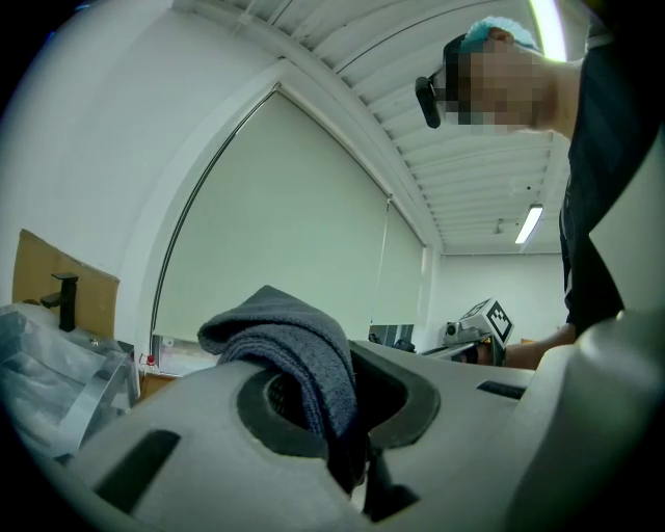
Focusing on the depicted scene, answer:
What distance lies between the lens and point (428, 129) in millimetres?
1219

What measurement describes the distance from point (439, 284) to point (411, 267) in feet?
4.886

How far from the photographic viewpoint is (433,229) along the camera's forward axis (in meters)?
2.860

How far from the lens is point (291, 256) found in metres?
1.013

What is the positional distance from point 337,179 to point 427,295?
2833 millimetres

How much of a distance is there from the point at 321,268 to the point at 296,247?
25.9 centimetres

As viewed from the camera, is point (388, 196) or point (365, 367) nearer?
point (365, 367)

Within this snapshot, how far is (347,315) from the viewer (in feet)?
4.504

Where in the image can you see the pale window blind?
[282,229]

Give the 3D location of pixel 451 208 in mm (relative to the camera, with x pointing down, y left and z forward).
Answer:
(-931, -2067, 2258)

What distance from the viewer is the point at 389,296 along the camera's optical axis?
1930 mm

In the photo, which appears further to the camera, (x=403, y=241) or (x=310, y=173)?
(x=403, y=241)

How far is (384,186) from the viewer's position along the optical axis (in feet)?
6.015

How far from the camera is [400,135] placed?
55.85 inches

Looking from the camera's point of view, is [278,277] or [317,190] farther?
[317,190]

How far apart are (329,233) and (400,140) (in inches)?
57.66

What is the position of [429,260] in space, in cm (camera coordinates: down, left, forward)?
(-3.6, -209.2, 305.1)

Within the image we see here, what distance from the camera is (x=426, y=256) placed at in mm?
3097
